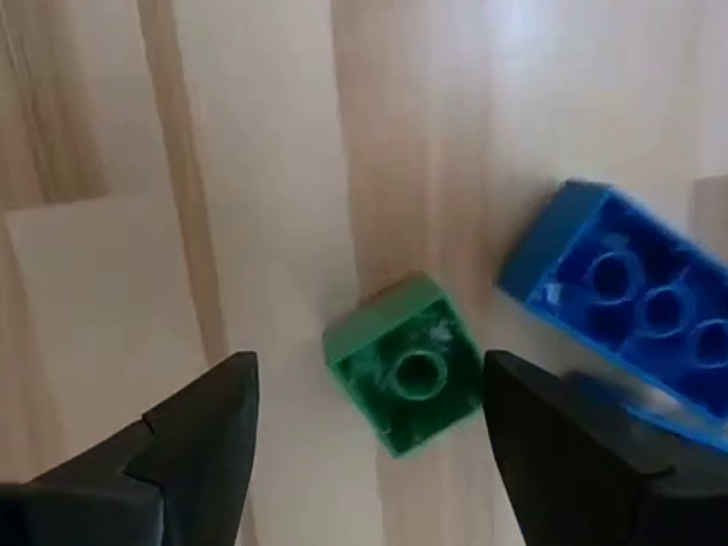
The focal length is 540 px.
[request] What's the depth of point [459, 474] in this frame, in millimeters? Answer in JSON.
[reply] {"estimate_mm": 171}
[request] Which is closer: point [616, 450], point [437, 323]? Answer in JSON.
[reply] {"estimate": "point [616, 450]"}
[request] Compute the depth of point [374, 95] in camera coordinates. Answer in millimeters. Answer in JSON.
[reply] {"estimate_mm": 136}
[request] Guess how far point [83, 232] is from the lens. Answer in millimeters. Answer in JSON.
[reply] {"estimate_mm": 138}
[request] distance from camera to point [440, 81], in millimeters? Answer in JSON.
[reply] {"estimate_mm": 136}
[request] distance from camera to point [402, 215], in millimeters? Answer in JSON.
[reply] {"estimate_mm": 145}
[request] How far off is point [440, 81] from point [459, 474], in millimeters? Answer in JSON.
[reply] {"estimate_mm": 117}
